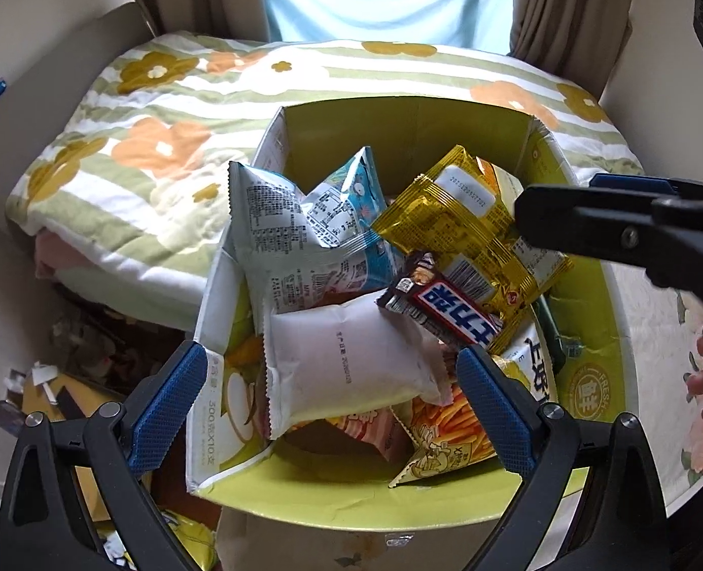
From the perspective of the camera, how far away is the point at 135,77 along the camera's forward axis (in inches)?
26.33

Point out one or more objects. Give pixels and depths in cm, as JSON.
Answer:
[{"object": "chocolate bar", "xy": [444, 308], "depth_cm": 16.8}, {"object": "box", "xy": [413, 126], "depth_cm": 25.4}, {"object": "gold bag", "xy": [474, 231], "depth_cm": 18.1}, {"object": "bed", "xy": [155, 114], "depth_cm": 62.1}, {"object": "white snack pack", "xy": [348, 358], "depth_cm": 16.2}]

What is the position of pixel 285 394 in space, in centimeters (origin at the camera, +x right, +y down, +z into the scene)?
(-3.4, 5.9, 15.7)

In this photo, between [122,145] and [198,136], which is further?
[198,136]

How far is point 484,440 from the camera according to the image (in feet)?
0.50

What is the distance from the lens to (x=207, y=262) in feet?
1.63

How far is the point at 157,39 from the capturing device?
2.480 feet

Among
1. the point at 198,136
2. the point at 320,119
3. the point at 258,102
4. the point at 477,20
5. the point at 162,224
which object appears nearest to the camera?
the point at 320,119

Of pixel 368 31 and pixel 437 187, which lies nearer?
pixel 437 187

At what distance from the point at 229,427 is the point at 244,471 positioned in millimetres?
33

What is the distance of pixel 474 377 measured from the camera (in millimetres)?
99

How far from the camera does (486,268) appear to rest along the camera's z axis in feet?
0.59

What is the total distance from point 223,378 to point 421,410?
11.6cm

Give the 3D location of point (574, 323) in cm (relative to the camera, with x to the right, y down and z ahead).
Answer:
(16.6, 3.2, 18.8)

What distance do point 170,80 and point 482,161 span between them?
999 mm

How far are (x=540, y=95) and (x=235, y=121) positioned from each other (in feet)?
3.16

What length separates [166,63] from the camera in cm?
73.1

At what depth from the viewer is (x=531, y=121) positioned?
224mm
